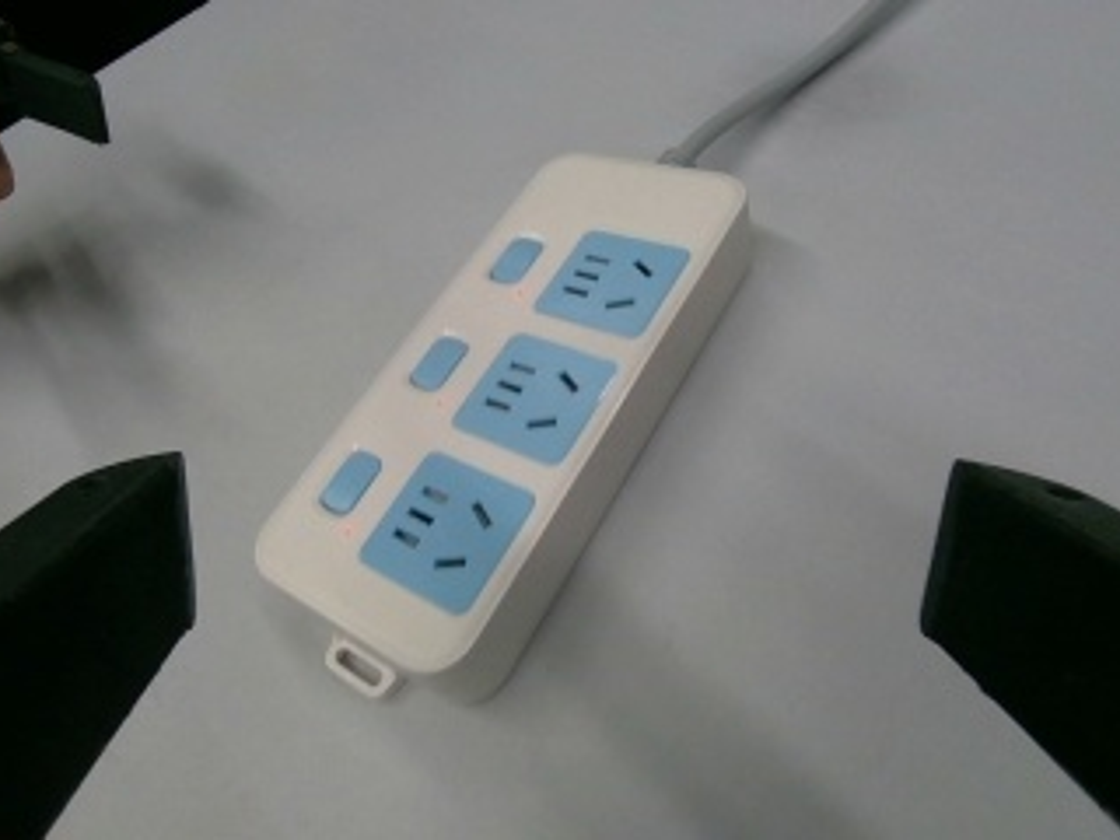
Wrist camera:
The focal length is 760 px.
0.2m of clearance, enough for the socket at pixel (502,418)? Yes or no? Yes
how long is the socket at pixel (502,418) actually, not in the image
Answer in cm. 17.6
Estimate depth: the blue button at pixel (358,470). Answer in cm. 20.2
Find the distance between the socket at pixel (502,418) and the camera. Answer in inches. 7.8
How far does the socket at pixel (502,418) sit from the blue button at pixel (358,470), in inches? 1.6
